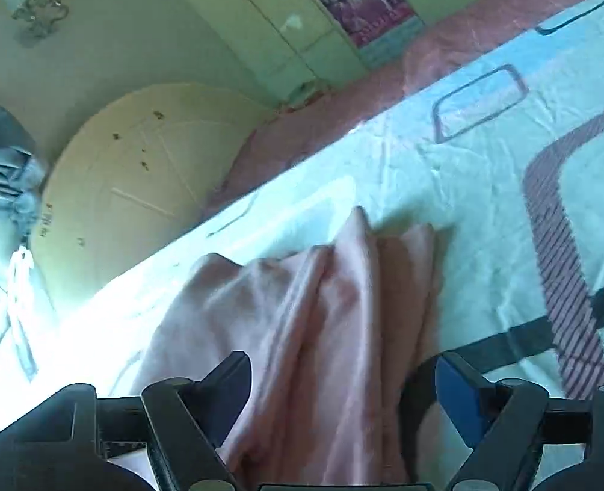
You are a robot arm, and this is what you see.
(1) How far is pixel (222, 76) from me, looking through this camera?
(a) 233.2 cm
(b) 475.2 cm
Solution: (a)
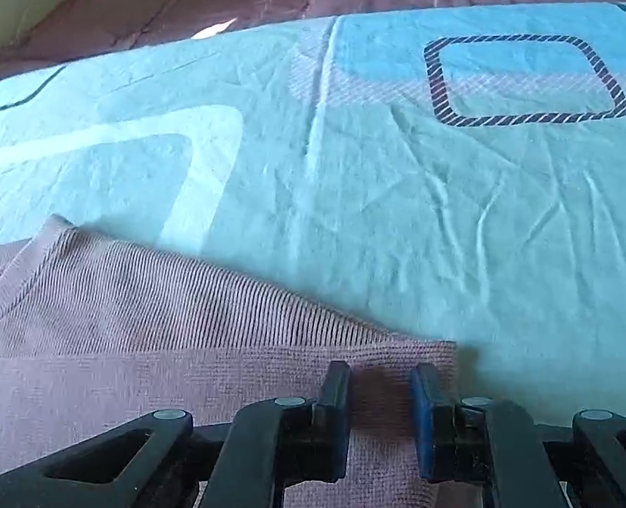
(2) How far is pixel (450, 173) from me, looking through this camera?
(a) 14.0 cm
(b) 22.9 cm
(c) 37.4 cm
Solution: (b)
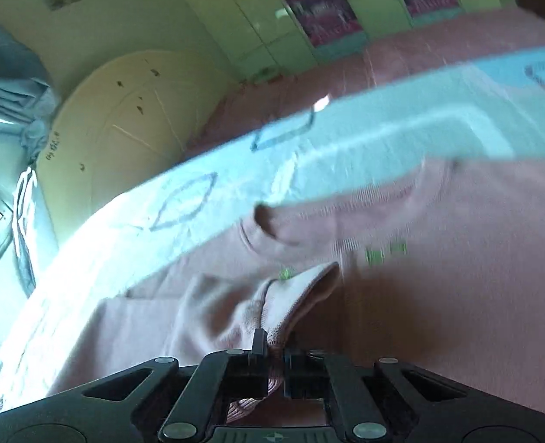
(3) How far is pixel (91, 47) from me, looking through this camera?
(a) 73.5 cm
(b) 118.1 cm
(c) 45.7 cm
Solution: (b)
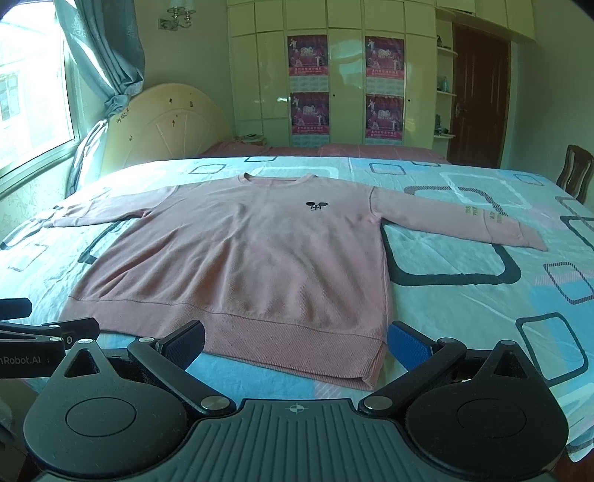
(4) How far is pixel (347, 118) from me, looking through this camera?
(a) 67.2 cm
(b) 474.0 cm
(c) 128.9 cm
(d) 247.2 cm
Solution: (d)
